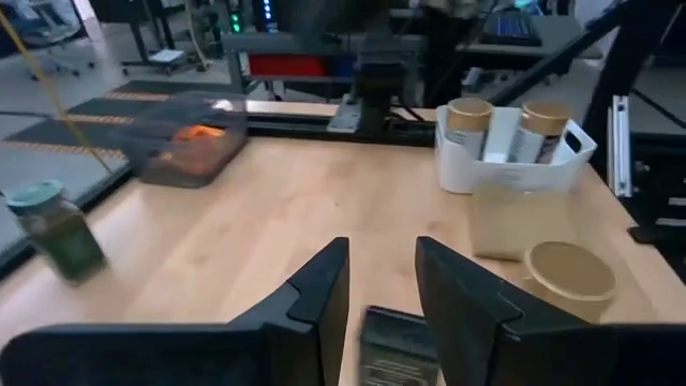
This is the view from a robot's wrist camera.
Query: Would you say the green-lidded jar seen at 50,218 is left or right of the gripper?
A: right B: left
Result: B: left
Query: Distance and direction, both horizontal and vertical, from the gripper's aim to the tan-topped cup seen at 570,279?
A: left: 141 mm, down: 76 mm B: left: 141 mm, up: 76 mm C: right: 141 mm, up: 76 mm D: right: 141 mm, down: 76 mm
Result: D: right: 141 mm, down: 76 mm
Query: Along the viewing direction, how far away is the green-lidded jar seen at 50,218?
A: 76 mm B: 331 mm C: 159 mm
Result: B: 331 mm
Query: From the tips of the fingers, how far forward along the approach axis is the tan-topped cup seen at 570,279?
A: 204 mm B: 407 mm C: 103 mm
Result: C: 103 mm
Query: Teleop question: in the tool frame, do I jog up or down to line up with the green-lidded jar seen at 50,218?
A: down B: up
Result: A: down
